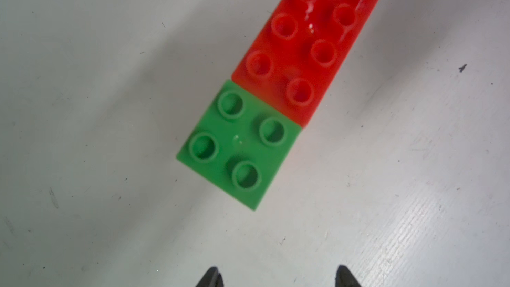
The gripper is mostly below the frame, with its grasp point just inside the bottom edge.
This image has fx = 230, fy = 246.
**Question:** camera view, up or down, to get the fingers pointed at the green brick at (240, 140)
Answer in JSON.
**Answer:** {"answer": "up"}

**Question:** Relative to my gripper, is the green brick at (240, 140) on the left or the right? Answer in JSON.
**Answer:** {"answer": "left"}

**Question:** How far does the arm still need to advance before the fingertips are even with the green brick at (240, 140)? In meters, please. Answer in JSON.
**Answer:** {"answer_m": 0.008}

